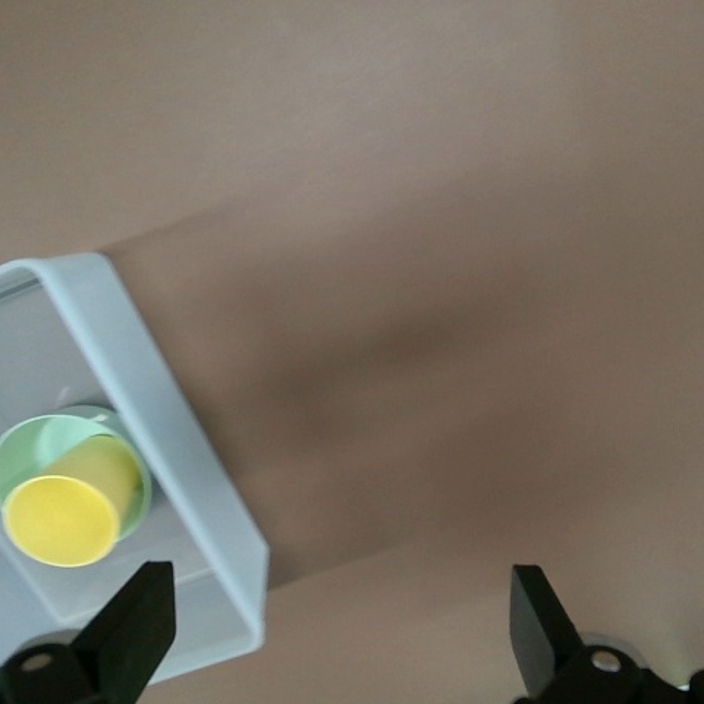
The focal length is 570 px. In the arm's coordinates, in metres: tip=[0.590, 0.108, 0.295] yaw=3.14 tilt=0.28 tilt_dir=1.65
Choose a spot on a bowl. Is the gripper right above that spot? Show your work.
Bowl: pixel (37, 443)
Going straight down, the gripper lands at: (357, 298)
Error right in the picture ≈ -0.266 m
Error up in the picture ≈ -0.106 m
Picture right, in the arm's axes = (cos(yaw), sin(yaw)) = (cos(3.14), sin(3.14)) = (-1.000, 0.002)
Picture up, in the arm's axes = (-sin(yaw), cos(yaw)) = (-0.002, -1.000)
Move = error right * picture right + error up * picture up = -0.266 * (-1.000, 0.002) + (-0.106) * (-0.002, -1.000) = (0.266, 0.105) m
New position = tip + move = (0.590, 0.108) + (0.266, 0.105) = (0.856, 0.213) m
Distance to move = sqrt(0.266^2 + 0.105^2) = 0.286 m
Lined up (within 0.02 m)? 0.286 >= 0.02, so no
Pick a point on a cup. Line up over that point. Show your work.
Cup: pixel (63, 514)
Going straight down, the gripper lands at: (357, 298)
Error right in the picture ≈ -0.202 m
Error up in the picture ≈ -0.113 m
Picture right, in the arm's axes = (cos(yaw), sin(yaw)) = (cos(3.14), sin(3.14)) = (-1.000, 0.002)
Picture up, in the arm's axes = (-sin(yaw), cos(yaw)) = (-0.002, -1.000)
Move = error right * picture right + error up * picture up = -0.202 * (-1.000, 0.002) + (-0.113) * (-0.002, -1.000) = (0.202, 0.113) m
New position = tip + move = (0.590, 0.108) + (0.202, 0.113) = (0.792, 0.221) m
Distance to move = sqrt(0.202^2 + 0.113^2) = 0.231 m
Lined up already (within 0.02 m)? 0.231 >= 0.02, so no
